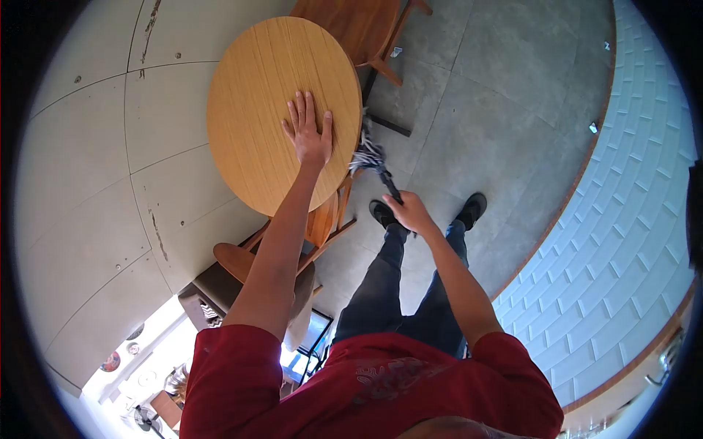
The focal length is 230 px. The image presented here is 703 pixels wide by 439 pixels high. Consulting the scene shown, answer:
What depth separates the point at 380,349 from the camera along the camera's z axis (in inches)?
17.82

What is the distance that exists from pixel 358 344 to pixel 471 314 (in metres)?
0.265

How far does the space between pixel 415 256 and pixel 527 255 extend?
2.429 ft

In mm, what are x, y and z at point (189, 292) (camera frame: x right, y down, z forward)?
(-1931, 843, 1912)

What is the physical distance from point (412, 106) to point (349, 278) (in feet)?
4.312

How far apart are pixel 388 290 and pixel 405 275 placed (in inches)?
34.02

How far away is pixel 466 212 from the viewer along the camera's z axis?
1049 millimetres

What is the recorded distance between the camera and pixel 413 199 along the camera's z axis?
1.654 feet

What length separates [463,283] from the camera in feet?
1.404

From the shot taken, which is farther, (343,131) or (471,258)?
(471,258)

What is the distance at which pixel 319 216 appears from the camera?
0.975 m

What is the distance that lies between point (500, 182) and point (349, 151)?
0.894 m

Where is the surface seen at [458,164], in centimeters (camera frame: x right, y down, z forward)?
(49.8, -27.1, 104.0)

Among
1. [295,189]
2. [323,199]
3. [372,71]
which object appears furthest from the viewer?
[372,71]

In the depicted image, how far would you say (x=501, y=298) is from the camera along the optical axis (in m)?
1.099

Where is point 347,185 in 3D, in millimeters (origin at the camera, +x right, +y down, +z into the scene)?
(-58, -154, 1061)

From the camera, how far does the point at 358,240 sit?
59.54 inches

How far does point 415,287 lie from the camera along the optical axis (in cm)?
151.4

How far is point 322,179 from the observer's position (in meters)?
0.541

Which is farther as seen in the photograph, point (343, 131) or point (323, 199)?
point (323, 199)

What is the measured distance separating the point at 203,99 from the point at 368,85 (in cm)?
78.4

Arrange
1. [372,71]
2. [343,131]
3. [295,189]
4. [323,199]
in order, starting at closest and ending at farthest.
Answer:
[295,189]
[343,131]
[323,199]
[372,71]
